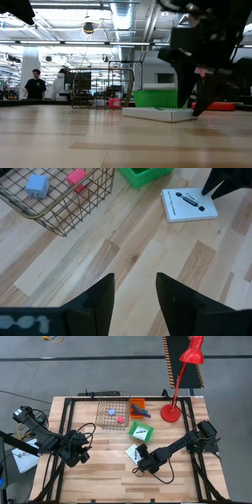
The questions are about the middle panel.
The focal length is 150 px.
Question: Would a move to the left bring the gripper in line with the lilac cube at pixel (x=36, y=185)?
Answer: Yes

Question: Point the gripper at the lilac cube at pixel (x=36, y=185): going by the camera picture, up or down?
Answer: up

Question: gripper pushed 0.2 m where it points... still short of the lilac cube at pixel (x=36, y=185)?
Answer: Yes

